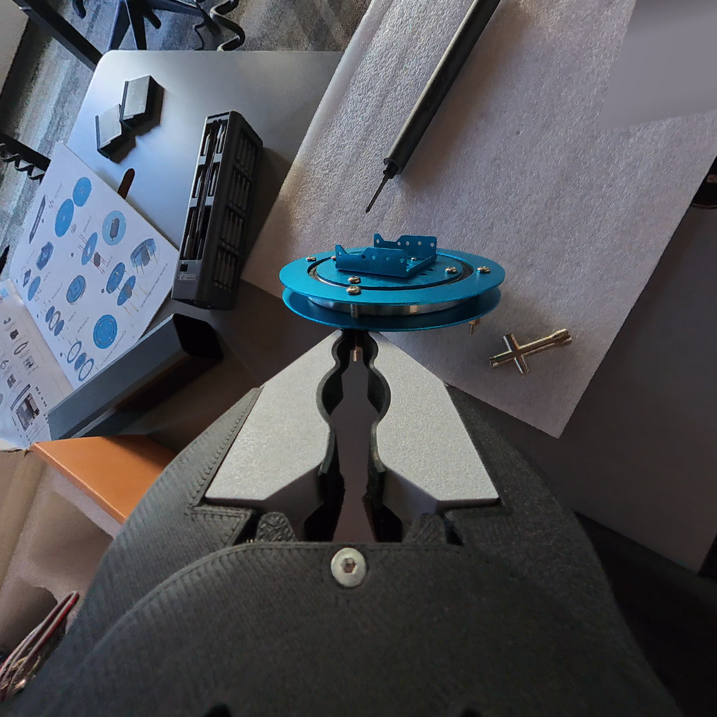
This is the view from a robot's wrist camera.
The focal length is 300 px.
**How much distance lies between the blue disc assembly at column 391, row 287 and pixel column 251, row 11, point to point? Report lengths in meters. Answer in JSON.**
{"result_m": 1.990}

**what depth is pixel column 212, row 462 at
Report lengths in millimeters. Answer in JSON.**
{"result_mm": 73}

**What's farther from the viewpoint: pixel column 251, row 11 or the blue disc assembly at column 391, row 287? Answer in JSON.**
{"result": "pixel column 251, row 11"}

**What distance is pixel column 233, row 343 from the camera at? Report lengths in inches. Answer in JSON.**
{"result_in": 10.9}

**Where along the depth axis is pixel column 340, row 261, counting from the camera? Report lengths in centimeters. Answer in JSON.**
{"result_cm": 15.2}

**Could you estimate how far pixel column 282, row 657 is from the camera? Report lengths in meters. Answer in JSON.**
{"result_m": 0.041}

